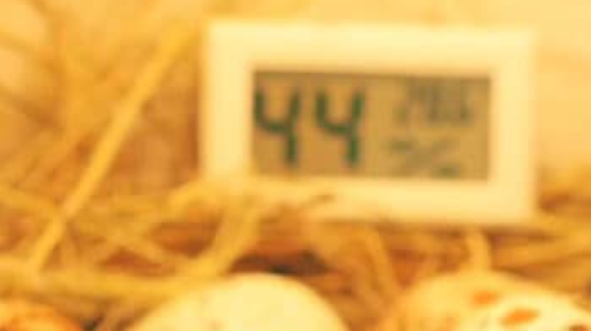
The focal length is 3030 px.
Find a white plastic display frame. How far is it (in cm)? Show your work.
Location: (379, 58)
Edges: (201, 90), (532, 138)
Size in pixels = sqrt((532 - 201)^2 + (138 - 90)^2) = 334 px
Real size ≈ 4.5 cm
Distance = focal length * real size / size in pixels = 3030 * 4.5 / 334 = 40.8 cm
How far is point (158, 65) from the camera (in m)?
0.41
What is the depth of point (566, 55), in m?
0.42
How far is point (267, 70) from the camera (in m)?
0.41
